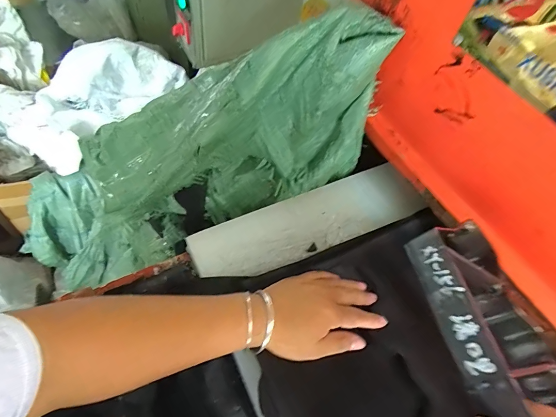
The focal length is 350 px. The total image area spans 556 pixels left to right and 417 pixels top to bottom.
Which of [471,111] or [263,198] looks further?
[263,198]

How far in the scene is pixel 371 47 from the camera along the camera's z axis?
1.386ft

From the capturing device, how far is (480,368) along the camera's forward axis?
254mm

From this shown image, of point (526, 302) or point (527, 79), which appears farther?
point (526, 302)

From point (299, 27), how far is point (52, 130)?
2.911 ft

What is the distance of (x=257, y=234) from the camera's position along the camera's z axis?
1.613 feet

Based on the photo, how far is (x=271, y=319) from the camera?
365mm

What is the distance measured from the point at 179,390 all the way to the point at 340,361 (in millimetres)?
185

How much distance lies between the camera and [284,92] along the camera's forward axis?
1.570 ft

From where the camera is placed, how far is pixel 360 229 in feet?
1.68

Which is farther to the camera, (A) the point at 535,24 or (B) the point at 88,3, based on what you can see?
(B) the point at 88,3

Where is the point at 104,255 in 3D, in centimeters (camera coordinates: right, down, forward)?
(-56.3, 15.1, 109.6)

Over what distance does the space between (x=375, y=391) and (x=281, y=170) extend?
298 millimetres

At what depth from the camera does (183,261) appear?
0.49 meters

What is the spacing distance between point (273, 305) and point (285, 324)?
2.3cm

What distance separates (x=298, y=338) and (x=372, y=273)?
0.464 feet

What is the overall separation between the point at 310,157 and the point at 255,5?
655mm

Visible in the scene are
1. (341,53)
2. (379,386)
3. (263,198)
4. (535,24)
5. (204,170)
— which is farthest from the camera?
(263,198)

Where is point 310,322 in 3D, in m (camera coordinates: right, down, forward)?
(0.034, 0.122, 0.374)

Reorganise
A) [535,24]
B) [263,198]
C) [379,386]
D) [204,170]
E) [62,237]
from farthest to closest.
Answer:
[62,237] → [263,198] → [204,170] → [379,386] → [535,24]

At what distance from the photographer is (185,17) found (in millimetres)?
923

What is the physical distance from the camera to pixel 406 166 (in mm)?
498

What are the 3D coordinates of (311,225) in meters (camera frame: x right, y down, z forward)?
(0.047, 0.024, 0.509)
